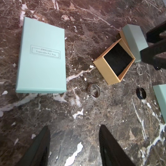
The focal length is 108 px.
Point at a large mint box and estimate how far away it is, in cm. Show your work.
Location: (41, 55)
Edges: (40, 93), (47, 23)
Size in the image = √((47 − 40)² + (93 − 23)²) = 70 px
Real size ≈ 8.1 cm
Distance from the camera = focal length × real size / size in the image = 108 × 8.1 / 70 = 12.5 cm
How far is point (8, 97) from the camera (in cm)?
11.8
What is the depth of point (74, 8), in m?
0.214
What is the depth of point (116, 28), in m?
0.267
